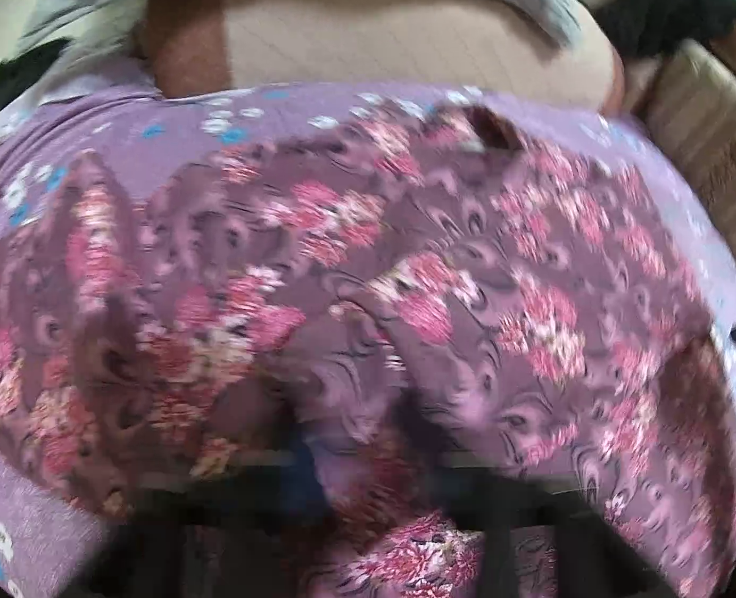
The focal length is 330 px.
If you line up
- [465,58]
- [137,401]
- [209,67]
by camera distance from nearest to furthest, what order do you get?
[137,401] < [209,67] < [465,58]

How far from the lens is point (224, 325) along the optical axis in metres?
0.140

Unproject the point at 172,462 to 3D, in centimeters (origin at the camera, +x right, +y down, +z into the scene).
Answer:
(-7.9, 6.5, 10.4)

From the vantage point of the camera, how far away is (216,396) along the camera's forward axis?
0.123 meters

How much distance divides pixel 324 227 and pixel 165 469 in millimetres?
142

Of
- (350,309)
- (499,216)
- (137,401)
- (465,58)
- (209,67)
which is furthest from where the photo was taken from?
(465,58)

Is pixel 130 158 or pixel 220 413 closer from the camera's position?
pixel 220 413

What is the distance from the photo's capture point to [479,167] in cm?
21.4

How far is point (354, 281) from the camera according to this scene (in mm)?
161

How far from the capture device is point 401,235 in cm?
17.9

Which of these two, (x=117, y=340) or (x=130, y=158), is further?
(x=130, y=158)

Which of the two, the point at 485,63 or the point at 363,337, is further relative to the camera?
the point at 485,63

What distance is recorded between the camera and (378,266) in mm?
167

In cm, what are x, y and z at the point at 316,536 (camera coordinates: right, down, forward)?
(-2.1, 9.5, 10.6)

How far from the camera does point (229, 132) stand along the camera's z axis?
0.800ft

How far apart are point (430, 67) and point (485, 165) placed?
0.215 metres

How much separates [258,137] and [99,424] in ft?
0.779

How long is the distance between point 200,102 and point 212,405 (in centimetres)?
31.7

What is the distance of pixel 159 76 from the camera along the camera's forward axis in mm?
255

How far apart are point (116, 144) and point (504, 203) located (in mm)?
343

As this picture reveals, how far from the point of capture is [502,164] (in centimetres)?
21.6

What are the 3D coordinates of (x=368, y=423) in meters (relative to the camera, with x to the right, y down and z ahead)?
(0.000, 0.051, 0.128)

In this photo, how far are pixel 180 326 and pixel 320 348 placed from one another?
2.69 inches
